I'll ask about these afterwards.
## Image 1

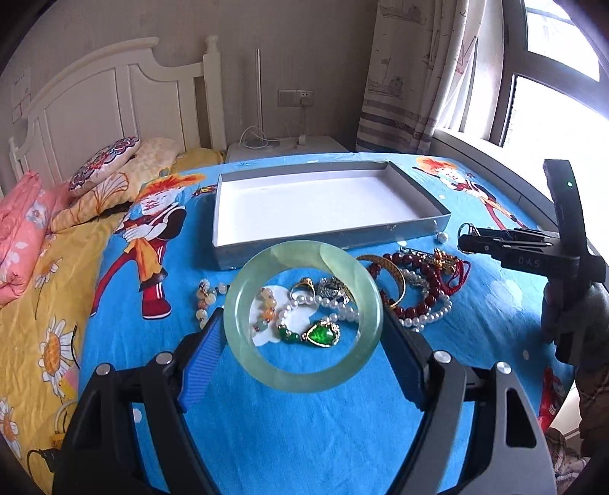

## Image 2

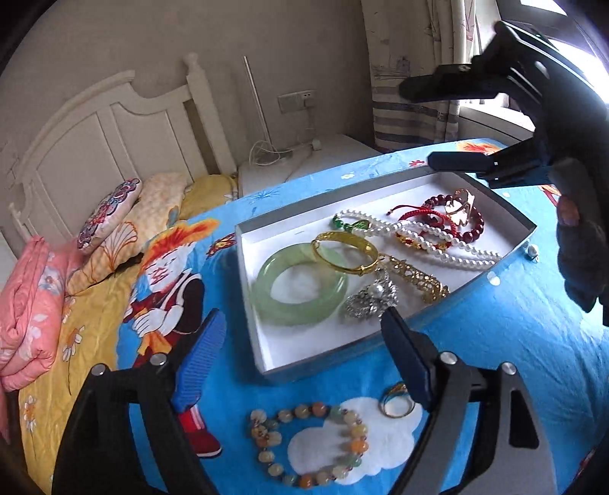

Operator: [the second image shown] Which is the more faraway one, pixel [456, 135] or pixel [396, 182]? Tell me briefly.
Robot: Probably pixel [456, 135].
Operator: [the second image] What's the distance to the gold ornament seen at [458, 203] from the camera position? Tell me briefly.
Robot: Depth: 21.9 cm.
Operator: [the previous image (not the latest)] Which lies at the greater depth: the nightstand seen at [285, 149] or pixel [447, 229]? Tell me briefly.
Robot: The nightstand seen at [285, 149] lies farther out.
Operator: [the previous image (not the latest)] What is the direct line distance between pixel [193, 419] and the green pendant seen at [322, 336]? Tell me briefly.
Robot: 11.9 cm or so.
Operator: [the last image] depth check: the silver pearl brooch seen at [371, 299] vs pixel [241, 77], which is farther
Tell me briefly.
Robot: Pixel [241, 77] is the more distant one.
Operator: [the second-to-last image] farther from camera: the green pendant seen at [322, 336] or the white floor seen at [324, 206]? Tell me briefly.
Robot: The white floor is further away.
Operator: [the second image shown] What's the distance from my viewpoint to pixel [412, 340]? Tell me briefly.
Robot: 7.9 cm.
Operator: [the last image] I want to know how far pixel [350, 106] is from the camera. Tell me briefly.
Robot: 93.7 cm, roughly.
